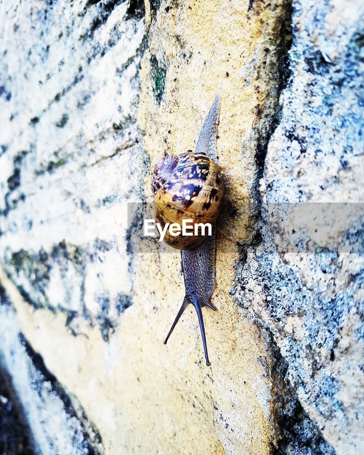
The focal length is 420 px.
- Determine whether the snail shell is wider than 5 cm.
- nope
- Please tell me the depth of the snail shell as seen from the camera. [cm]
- 13.0 cm
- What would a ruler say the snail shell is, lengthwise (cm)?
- 3.1 cm
